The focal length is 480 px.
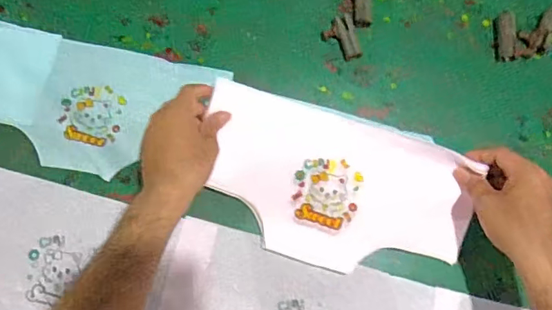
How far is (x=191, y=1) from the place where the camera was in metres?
0.62

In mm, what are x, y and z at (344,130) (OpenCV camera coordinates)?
(81, -29, 562)

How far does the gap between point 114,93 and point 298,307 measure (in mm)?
338

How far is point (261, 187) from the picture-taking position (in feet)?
1.83

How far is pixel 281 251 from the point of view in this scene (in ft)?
1.82

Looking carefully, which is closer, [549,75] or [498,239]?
[498,239]

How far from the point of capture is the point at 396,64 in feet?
1.96

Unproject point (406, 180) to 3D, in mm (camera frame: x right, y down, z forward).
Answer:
(151, 29, 556)

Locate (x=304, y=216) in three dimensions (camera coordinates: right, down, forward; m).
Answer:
(0.033, 0.070, 0.556)

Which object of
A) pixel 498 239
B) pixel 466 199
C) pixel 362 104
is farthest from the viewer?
pixel 362 104

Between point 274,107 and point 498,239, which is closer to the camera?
point 498,239

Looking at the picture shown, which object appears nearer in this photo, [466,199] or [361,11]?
[466,199]

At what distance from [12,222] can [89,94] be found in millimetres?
174

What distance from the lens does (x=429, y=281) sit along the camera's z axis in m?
0.56

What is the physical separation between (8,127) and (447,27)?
1.851 ft

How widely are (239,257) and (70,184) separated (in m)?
0.22

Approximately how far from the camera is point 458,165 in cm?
54.0

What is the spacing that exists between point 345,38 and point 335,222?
0.23 metres

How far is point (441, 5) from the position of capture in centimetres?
61.8

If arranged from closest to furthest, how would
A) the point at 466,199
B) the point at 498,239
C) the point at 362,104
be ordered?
the point at 498,239 < the point at 466,199 < the point at 362,104

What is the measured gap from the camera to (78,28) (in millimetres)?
601

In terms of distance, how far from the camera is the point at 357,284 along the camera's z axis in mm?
559

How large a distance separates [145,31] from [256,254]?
1.037 feet
